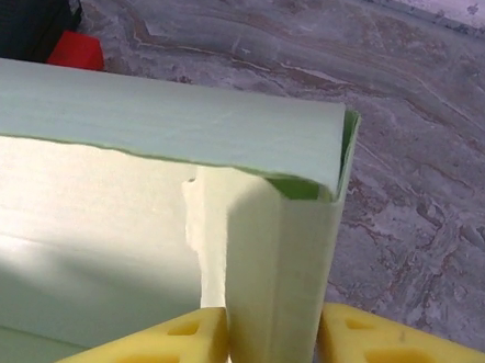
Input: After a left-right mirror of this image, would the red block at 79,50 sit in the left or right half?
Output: right
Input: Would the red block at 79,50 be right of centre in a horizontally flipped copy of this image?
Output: yes
